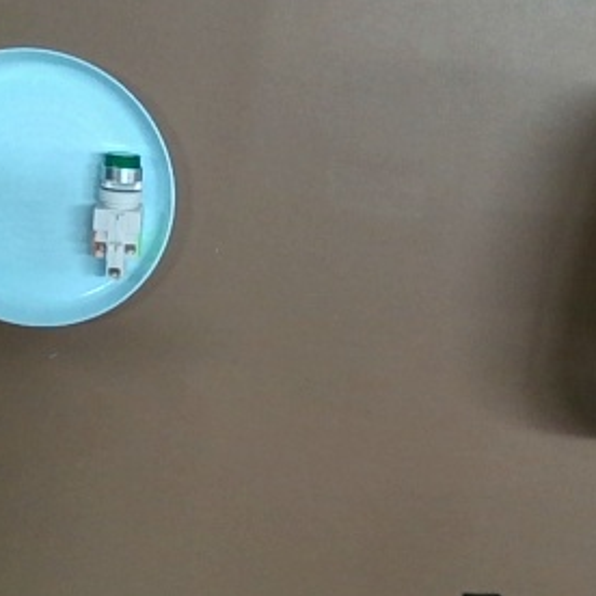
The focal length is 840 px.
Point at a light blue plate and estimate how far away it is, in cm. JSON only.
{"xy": [1, 145], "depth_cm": 55.7}
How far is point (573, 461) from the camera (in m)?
0.638
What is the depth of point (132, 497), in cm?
63.7
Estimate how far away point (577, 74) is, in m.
0.557
